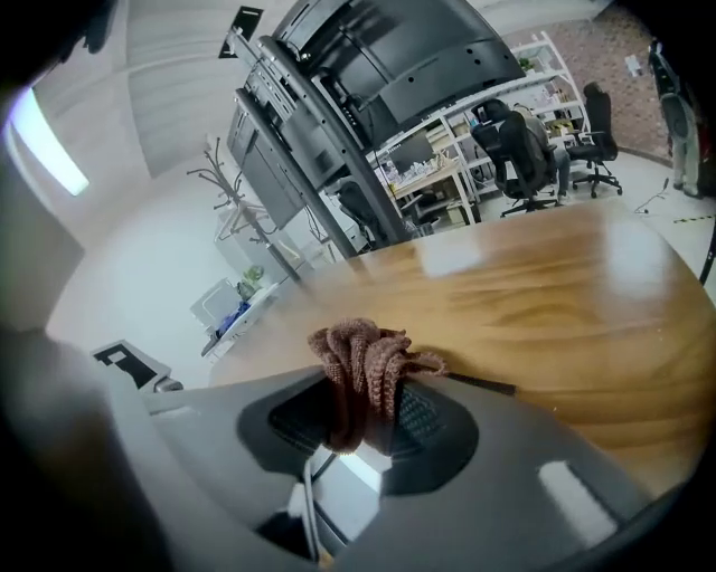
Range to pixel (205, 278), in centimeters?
146.4 cm
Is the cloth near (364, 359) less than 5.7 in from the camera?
Yes
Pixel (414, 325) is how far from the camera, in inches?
7.3 in
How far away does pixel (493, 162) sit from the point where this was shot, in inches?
42.6 in
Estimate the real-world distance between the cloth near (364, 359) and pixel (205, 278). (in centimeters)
218.6 cm
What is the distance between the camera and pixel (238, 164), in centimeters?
73.8 cm
